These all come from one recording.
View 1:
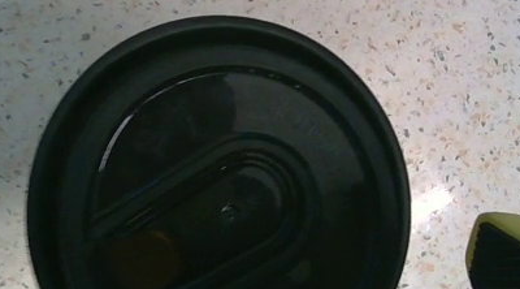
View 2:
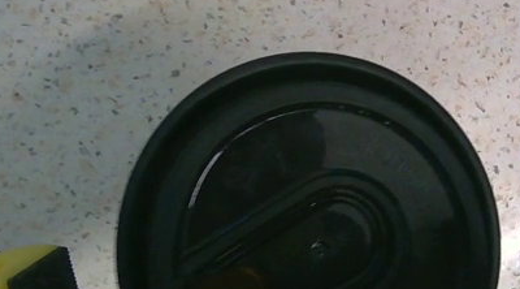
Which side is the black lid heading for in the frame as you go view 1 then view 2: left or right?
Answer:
right
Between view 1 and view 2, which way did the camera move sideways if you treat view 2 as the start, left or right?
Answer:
right
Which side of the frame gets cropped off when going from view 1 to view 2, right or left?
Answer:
right
